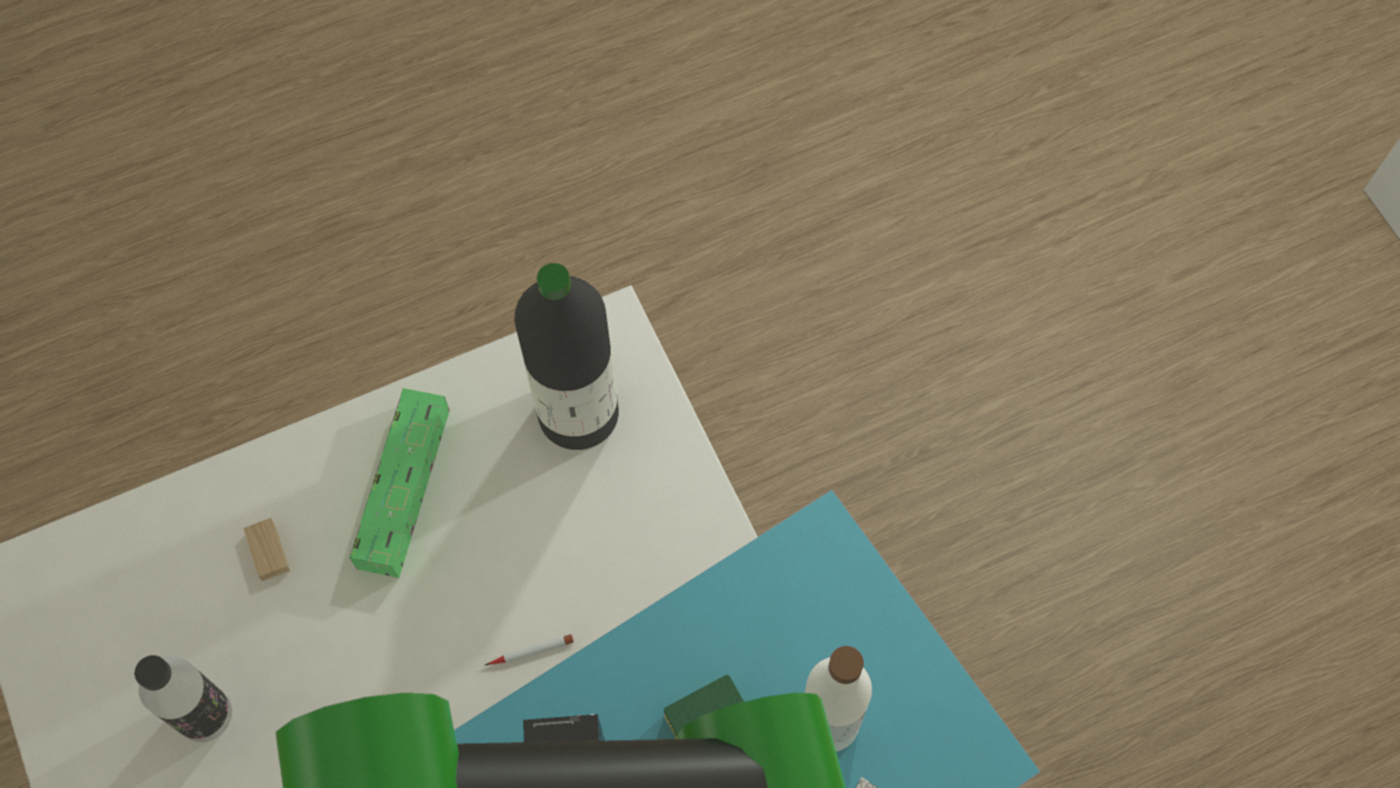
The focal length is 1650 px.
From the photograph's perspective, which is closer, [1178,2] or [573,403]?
[573,403]

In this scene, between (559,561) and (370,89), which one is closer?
(559,561)

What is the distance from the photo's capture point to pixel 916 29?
2786 mm

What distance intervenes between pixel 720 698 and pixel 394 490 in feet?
1.309

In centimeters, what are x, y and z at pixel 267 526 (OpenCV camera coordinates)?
(-45.0, 13.8, 171.3)

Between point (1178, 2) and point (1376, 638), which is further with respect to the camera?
point (1178, 2)

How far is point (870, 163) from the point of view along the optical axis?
267.9cm

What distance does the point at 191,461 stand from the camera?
8.121ft

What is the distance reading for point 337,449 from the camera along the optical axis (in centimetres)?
176.5

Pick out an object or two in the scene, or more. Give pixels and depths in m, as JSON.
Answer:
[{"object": "bottle", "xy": [568, 358], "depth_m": 1.554}]

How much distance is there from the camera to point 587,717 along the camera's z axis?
1.477 metres

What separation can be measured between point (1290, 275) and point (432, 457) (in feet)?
4.920

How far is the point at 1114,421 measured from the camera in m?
2.492

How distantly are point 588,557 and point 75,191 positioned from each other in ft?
4.590

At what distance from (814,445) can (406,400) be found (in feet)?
2.895

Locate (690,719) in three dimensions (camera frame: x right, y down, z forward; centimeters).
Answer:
(-0.9, 31.9, 161.7)

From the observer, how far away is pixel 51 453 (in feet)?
8.143

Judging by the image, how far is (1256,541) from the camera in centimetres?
241.4
